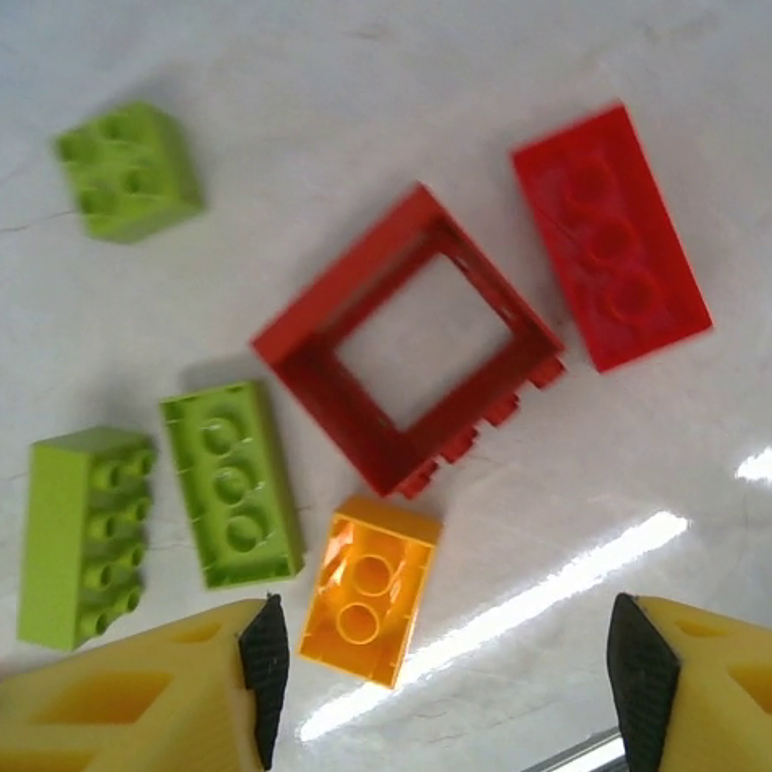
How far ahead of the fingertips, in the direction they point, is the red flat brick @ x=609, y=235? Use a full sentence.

The red flat brick @ x=609, y=235 lies ahead of the gripper tips, along the gripper axis, by 100 mm.

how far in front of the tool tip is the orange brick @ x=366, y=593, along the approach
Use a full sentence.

In the gripper's forward direction, the gap from the tips to the orange brick @ x=366, y=593 measures 73 mm.

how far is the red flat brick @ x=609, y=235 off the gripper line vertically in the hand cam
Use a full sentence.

In the eye-in-hand camera, the up/down gap between the gripper's aim and the red flat brick @ x=609, y=235 is 35 mm up.

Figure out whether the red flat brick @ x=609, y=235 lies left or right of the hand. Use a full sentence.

To bring the tool in line with the red flat brick @ x=609, y=235, nudge it right.

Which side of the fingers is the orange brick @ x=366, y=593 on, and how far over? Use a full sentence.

The lateral move that lines the hand up with the orange brick @ x=366, y=593 is 22 mm left.

